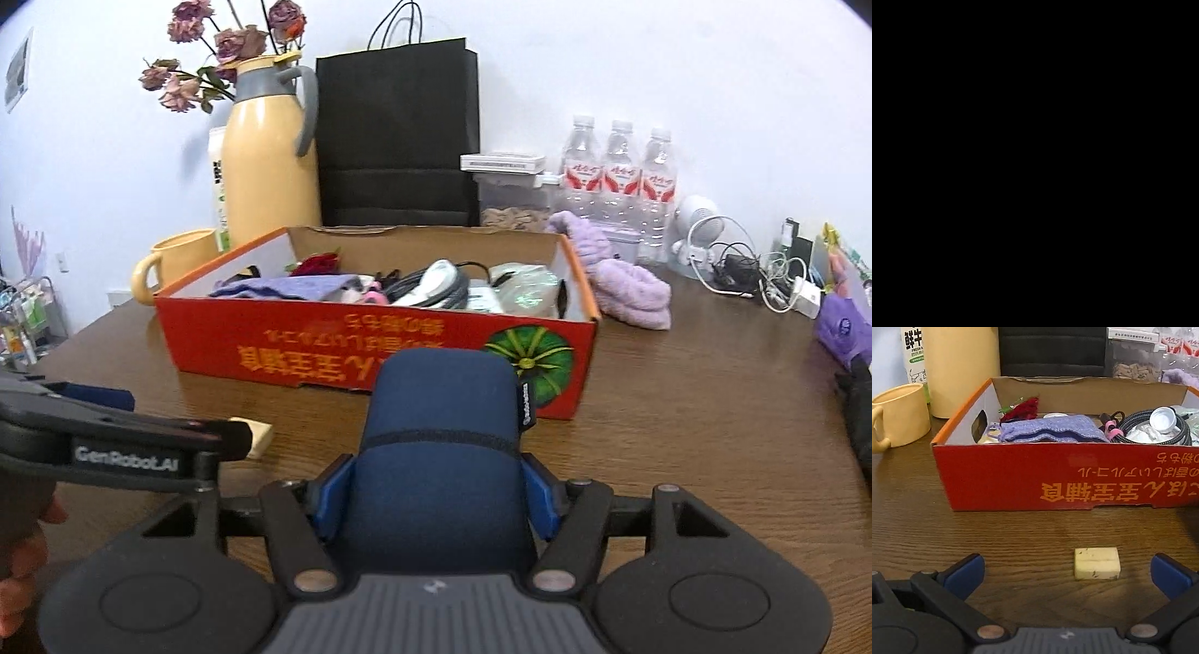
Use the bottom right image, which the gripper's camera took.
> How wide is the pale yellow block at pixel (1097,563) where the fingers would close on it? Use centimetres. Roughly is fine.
3 cm
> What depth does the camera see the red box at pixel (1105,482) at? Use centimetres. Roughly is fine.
Around 22 cm.
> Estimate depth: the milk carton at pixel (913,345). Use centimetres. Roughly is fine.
41 cm, roughly.
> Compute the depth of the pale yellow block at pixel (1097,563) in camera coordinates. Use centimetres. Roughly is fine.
Somewhere near 18 cm.
